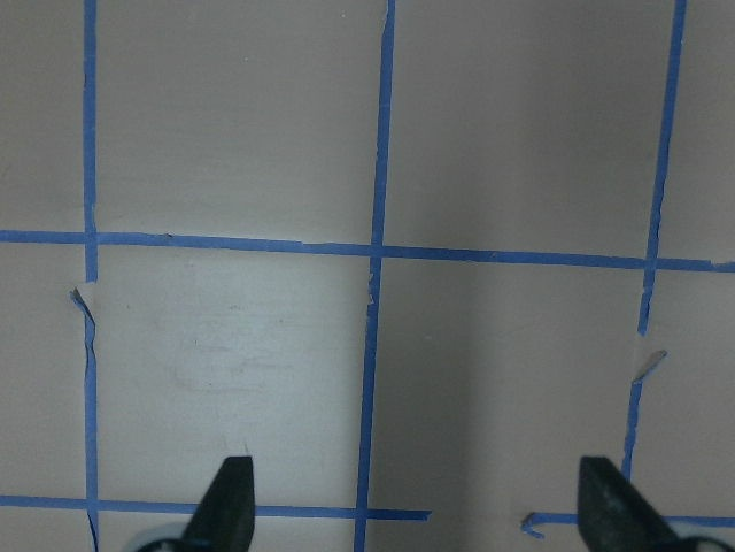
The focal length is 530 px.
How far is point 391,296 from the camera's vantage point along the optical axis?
46.1cm

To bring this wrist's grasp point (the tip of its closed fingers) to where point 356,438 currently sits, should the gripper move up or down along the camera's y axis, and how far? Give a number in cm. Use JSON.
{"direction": "down", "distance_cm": 8.8}

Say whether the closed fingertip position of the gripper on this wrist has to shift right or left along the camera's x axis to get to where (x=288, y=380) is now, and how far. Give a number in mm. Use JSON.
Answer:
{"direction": "left", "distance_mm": 85}

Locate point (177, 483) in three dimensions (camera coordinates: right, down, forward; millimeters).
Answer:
(-175, 186, 475)

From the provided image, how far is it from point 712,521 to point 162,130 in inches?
24.00

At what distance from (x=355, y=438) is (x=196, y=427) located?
0.461 feet

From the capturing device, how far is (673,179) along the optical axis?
1.505ft

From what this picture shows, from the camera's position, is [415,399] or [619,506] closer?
[619,506]

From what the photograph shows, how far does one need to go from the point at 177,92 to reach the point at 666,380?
494mm

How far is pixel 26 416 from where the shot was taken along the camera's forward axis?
0.463 metres

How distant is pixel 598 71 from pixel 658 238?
0.500ft

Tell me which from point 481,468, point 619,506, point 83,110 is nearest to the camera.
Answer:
point 619,506

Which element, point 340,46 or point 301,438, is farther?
point 301,438

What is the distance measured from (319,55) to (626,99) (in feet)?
0.855

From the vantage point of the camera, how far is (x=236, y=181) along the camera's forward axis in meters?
0.445

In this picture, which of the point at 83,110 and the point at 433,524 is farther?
the point at 433,524

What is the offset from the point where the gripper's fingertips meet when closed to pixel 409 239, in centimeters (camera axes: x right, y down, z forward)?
(2.0, -8.9, 29.6)

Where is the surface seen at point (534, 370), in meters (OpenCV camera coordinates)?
(0.145, 0.085, 0.474)

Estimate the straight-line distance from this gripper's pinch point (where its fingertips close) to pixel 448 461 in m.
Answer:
0.344

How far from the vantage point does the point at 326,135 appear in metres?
0.443

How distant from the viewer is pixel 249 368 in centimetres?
46.5

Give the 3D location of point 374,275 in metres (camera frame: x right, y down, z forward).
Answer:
(0.002, 0.000, 0.459)

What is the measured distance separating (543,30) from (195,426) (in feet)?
1.477

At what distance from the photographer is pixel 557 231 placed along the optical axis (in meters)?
0.460

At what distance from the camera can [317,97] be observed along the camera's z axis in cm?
43.9

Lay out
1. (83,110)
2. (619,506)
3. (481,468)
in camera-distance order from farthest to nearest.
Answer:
(481,468) > (83,110) > (619,506)

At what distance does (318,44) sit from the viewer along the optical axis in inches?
17.12
